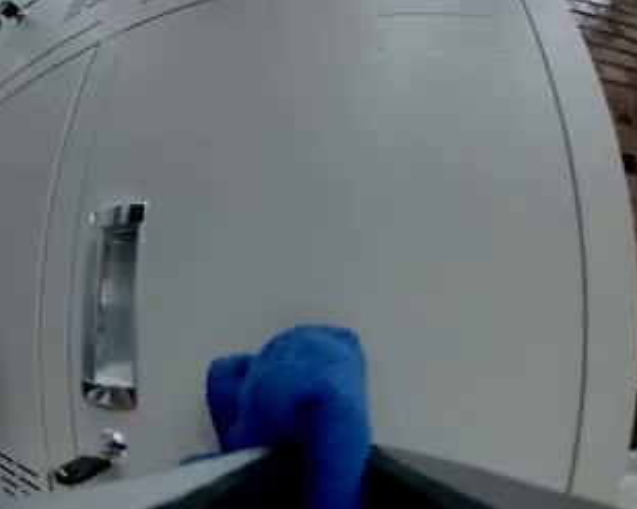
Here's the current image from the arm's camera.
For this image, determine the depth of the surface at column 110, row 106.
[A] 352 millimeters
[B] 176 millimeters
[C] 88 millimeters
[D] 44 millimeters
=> [B]
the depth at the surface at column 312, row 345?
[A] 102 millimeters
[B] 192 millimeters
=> [A]
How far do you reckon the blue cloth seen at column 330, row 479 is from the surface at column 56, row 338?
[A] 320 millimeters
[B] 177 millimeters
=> [B]
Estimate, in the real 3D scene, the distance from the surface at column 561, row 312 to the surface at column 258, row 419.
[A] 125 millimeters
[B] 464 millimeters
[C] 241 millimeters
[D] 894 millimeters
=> [A]
